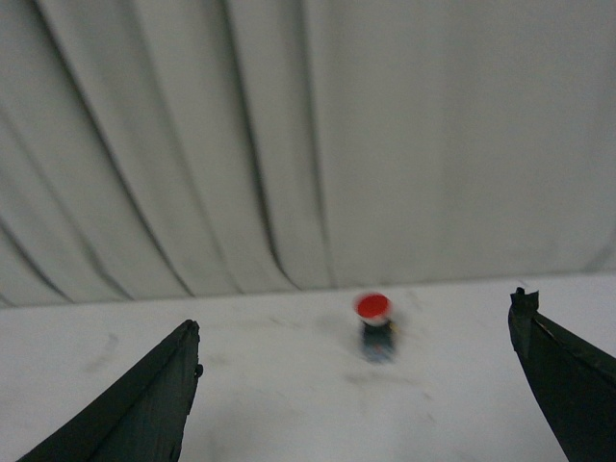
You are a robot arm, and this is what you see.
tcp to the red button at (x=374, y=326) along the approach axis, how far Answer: 9.3 inches
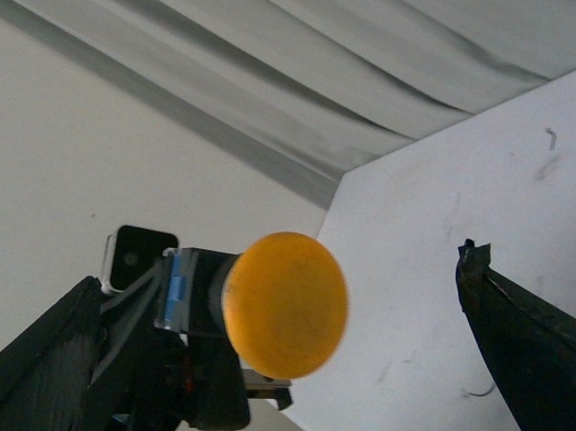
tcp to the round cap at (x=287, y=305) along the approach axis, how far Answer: 0.3 inches
